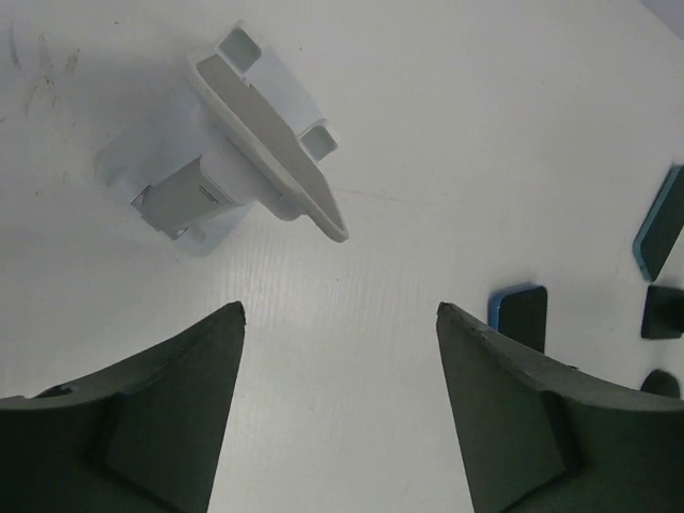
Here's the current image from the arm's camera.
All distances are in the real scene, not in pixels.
Straight-line distance, the spot at pixel (36, 308) to the spot at pixel (480, 340): 7.4in.
Comparing how far the spot at pixel (20, 212) and the spot at pixel (277, 252) are from the camera, the farther is the spot at pixel (277, 252).
Depth comparison of the spot at pixel (589, 316) and the spot at pixel (249, 405): the farther is the spot at pixel (589, 316).
